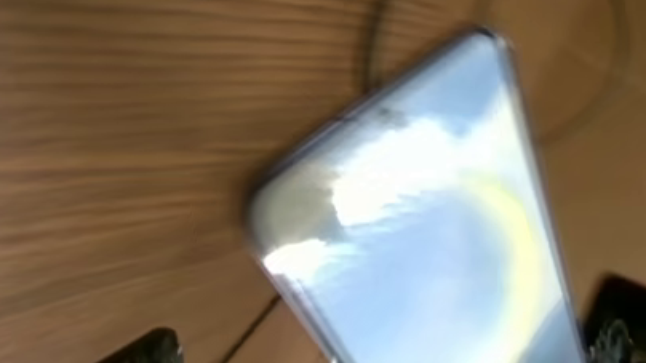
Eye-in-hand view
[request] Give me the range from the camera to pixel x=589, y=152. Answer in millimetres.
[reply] 795 mm
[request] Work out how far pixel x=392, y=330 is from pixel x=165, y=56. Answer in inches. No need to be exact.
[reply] 6 in
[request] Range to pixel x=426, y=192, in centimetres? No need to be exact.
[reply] 12 cm
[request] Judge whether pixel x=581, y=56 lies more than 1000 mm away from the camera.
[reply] nope
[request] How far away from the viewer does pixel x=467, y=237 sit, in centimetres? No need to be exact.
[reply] 13 cm
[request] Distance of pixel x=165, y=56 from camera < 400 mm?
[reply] yep
